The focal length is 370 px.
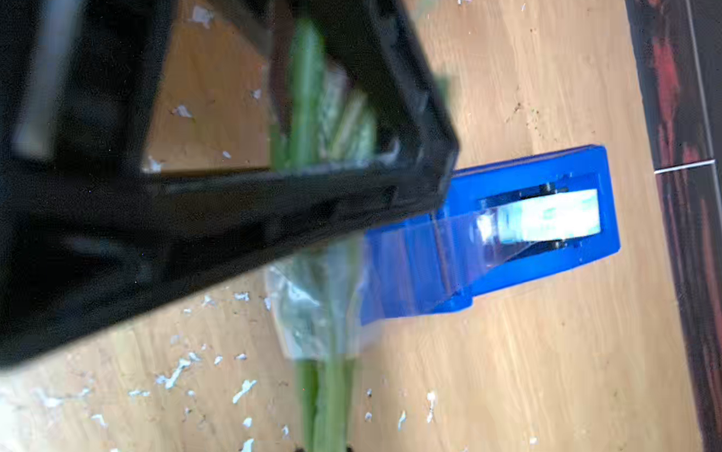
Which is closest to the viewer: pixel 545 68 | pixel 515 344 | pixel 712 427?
pixel 515 344

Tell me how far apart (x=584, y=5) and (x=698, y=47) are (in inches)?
5.73

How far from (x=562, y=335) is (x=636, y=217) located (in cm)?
19.2

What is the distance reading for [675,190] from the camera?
47.4 cm

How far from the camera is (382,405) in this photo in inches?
7.69

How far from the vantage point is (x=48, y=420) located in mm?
109

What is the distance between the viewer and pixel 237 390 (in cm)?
14.8

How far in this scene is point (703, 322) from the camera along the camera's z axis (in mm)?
473

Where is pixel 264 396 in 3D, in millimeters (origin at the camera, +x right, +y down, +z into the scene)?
(-43, 71, 155)

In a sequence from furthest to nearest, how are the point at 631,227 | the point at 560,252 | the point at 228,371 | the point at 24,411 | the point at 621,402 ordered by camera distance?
the point at 631,227 > the point at 621,402 > the point at 560,252 > the point at 228,371 > the point at 24,411

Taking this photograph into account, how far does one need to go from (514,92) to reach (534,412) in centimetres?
22.3

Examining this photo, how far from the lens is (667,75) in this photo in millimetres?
464

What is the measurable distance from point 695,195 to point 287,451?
516mm

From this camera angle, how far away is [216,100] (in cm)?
15.8

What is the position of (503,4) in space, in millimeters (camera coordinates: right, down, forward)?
(104, -153, 308)

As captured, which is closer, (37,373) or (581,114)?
(37,373)

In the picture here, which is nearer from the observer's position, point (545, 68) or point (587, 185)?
point (587, 185)

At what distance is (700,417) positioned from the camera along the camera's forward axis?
0.485 meters

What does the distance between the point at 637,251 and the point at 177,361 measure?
455 mm

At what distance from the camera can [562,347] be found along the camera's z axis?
1.020ft

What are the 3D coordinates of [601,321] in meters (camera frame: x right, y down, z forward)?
(0.213, 0.082, 0.356)

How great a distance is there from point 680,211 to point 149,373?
0.563m

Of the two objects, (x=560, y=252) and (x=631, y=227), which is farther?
(x=631, y=227)
